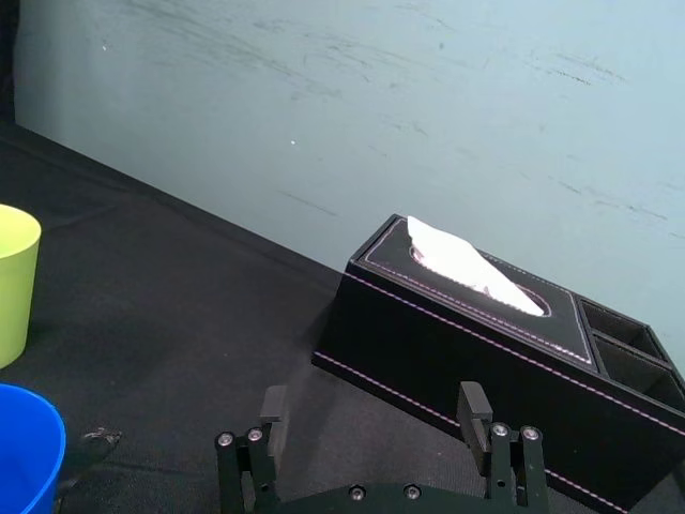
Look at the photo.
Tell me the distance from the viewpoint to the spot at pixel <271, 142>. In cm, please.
71.2 centimetres.
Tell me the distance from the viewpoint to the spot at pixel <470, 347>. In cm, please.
27.4 centimetres.
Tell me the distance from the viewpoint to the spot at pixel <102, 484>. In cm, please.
20.6 centimetres.
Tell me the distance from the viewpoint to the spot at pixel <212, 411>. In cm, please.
26.1 centimetres.
